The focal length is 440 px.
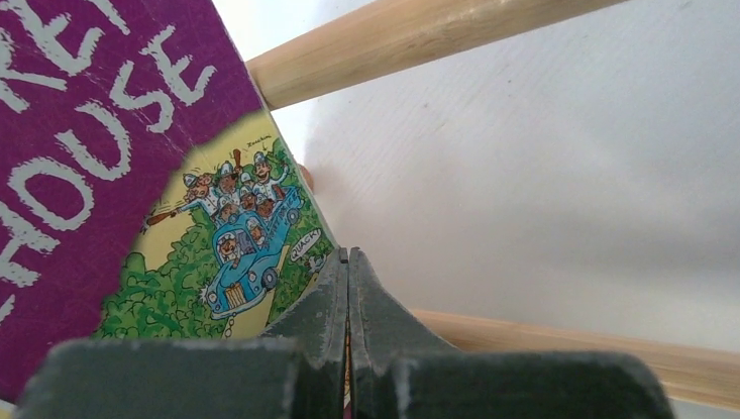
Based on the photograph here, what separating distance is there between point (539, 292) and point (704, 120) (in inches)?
3.40

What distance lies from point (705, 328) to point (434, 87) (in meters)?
0.151

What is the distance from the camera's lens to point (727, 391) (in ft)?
0.389

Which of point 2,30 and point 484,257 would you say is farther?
point 484,257

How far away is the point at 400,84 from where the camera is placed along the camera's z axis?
9.45 inches

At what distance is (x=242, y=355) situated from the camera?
0.033m

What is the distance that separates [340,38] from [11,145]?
0.231ft

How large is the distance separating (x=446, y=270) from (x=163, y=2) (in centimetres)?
16.8

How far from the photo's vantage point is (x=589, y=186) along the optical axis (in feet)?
0.580

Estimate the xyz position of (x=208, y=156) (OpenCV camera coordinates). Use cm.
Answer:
(-4.2, -1.4, 11.2)

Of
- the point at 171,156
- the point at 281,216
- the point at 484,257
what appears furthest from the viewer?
the point at 484,257

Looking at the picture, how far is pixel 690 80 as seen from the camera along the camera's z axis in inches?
6.13

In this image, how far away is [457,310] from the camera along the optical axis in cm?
21.4

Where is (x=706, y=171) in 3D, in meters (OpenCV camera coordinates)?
(0.115, -0.013, 0.153)

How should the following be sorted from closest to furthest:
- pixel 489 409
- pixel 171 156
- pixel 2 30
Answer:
1. pixel 489 409
2. pixel 2 30
3. pixel 171 156

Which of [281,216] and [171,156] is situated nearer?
[171,156]

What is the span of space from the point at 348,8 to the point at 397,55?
0.648ft

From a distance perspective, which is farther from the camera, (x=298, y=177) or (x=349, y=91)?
(x=349, y=91)

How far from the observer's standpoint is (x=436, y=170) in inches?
8.82

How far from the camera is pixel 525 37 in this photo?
19.4 cm

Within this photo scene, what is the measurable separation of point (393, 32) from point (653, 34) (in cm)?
12.8

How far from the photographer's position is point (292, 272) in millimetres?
132

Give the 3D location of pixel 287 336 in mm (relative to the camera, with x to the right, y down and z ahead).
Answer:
(-15, 23, 77)
